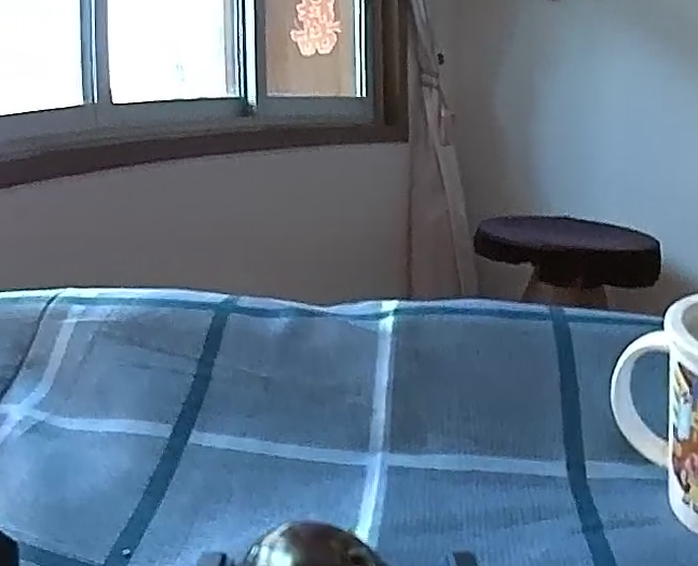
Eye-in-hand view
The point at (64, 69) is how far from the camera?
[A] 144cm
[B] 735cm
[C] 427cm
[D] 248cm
A
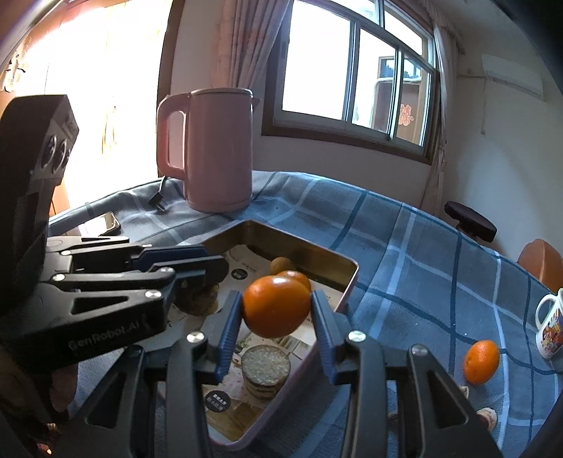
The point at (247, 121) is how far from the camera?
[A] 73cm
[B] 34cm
B
